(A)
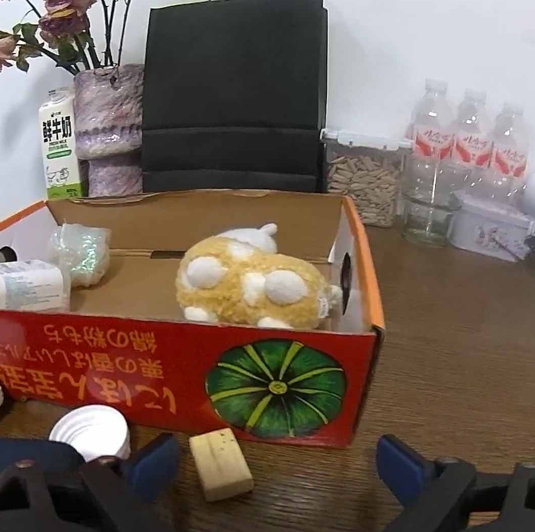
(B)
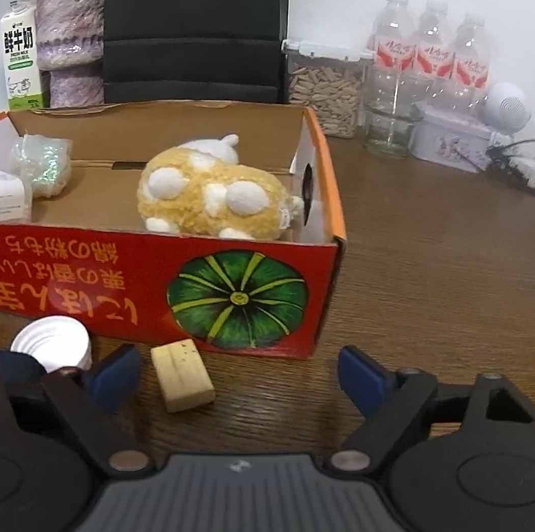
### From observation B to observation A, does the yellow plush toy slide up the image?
no

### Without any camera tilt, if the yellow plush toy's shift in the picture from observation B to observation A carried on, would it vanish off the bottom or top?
bottom

